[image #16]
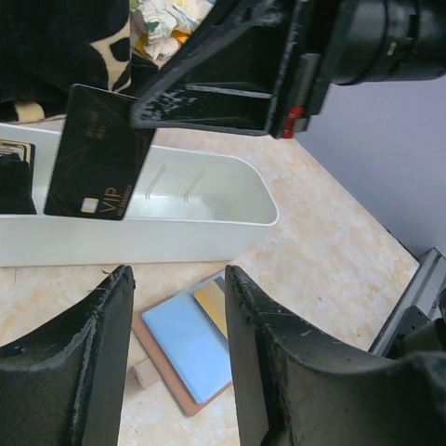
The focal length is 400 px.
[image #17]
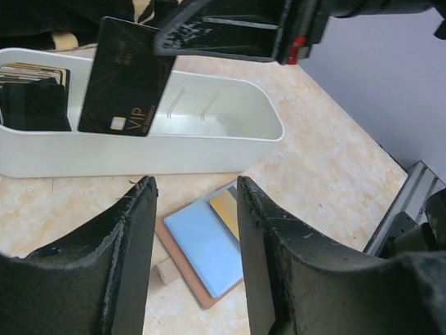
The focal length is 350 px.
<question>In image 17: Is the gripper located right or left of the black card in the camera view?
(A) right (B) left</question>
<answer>A</answer>
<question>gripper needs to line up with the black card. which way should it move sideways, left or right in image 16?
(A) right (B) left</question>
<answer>B</answer>
